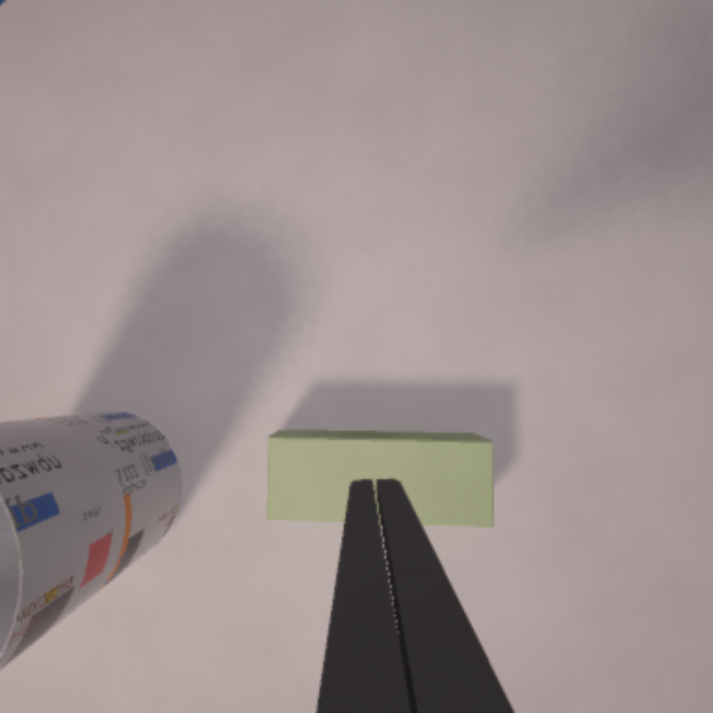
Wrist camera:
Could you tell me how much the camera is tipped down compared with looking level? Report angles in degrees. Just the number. 86
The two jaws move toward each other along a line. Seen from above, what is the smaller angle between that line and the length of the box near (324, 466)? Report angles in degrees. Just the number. 3
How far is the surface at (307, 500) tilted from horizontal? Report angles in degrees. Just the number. 0
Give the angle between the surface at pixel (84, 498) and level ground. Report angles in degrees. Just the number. 90
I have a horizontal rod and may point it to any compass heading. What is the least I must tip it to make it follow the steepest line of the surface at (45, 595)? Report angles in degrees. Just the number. 90
